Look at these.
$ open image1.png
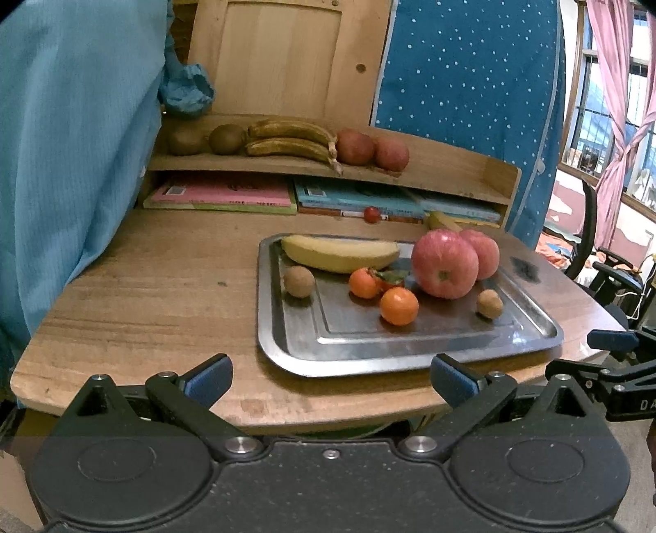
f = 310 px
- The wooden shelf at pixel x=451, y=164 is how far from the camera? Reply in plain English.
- Roughly 587 millimeters.
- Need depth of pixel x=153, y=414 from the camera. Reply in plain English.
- Approximately 79 millimeters.
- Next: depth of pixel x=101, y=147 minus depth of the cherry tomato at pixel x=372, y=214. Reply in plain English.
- Around -230 millimeters, I think.
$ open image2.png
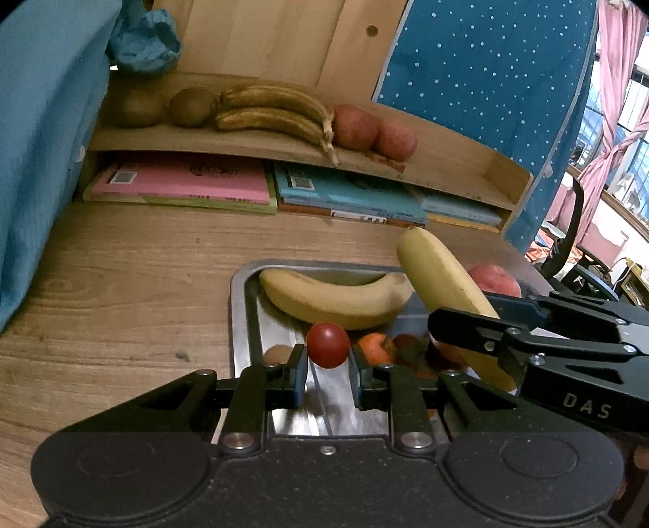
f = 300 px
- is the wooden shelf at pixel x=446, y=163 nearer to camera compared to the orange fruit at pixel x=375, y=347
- No.
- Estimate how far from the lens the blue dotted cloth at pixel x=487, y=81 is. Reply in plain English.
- 413 millimeters from the camera.
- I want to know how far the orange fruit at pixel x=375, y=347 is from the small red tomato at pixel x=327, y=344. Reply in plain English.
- I'd say 56 millimeters.
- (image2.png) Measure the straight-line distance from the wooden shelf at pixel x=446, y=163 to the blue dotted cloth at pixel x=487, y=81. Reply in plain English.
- Roughly 188 millimeters.
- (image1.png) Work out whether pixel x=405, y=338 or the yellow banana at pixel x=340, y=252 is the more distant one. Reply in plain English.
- My answer is the yellow banana at pixel x=340, y=252.
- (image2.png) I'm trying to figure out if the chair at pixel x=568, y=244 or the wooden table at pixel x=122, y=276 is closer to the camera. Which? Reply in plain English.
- I'd say the wooden table.
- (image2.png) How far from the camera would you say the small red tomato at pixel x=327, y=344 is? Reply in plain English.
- I'd say 153 millimeters.
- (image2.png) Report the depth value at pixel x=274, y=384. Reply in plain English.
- I'd say 101 millimeters.
